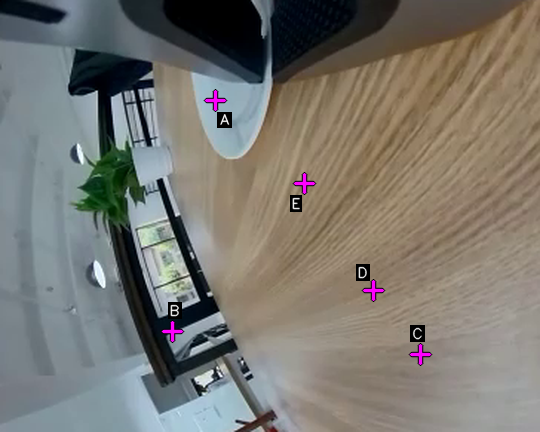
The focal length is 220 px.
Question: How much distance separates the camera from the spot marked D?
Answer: 0.101 m

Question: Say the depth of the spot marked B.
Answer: 0.675 m

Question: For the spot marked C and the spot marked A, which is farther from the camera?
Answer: the spot marked A

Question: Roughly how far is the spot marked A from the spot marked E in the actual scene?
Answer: 0.105 m

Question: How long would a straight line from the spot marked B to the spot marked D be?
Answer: 0.765 m

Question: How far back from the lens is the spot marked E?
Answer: 0.121 m

